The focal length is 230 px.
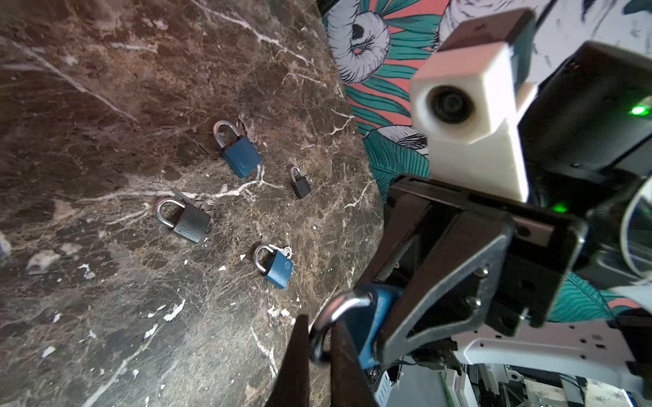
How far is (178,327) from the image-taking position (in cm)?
22.1

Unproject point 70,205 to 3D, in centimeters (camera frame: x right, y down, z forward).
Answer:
(-19.9, 0.7, 18.3)

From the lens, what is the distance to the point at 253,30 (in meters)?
0.395

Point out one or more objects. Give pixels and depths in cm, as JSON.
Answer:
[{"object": "small black lock", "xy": [300, 182], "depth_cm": 38.8}, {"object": "spare blue lock", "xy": [237, 149], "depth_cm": 29.9}, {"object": "grey lock", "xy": [183, 219], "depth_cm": 23.5}, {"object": "keyed blue lock", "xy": [274, 265], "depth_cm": 30.6}]

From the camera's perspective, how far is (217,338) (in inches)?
9.64

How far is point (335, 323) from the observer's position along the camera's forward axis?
8.6 cm

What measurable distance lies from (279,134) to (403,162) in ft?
1.401

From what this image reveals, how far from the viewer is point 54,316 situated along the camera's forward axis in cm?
16.5

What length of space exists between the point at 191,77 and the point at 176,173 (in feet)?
0.399

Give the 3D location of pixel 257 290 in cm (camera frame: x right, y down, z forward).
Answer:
(-7.9, 11.3, 29.4)

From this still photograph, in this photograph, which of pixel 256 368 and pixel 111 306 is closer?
pixel 111 306

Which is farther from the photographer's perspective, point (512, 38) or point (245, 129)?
point (245, 129)

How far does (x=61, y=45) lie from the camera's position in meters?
0.199

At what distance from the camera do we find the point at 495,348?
1.132ft

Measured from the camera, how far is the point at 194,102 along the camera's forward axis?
0.928ft

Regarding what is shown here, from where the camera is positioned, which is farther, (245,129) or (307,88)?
(307,88)

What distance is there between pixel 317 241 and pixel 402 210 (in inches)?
10.96

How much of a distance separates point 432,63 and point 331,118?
0.454m
